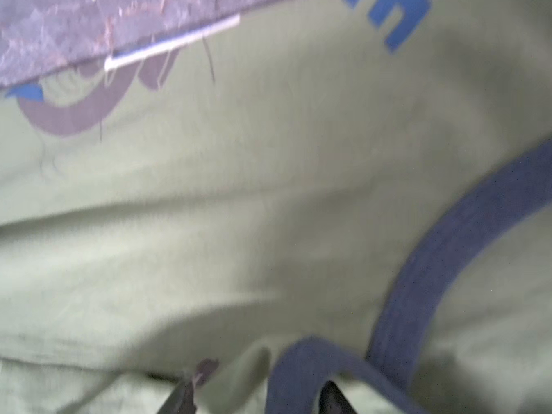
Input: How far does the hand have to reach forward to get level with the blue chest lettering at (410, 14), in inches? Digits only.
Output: 2.3
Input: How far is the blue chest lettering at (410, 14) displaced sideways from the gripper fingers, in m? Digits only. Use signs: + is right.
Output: +0.056
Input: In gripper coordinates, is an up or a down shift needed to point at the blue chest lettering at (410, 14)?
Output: up
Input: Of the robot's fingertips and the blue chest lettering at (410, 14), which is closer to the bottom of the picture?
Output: the robot's fingertips
